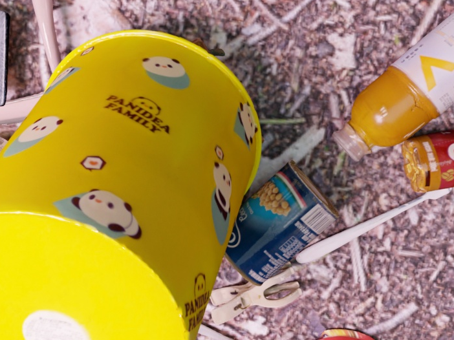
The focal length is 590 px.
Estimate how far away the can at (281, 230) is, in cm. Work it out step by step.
Edges: (230, 262), (316, 187)
True size ≈ 11.8 cm
Size in pixels = √((316 - 230)² + (262 - 187)²) = 114 px
Depth = focal length · true size / size in pixels = 590 · 11.8 / 114 = 61.1 cm
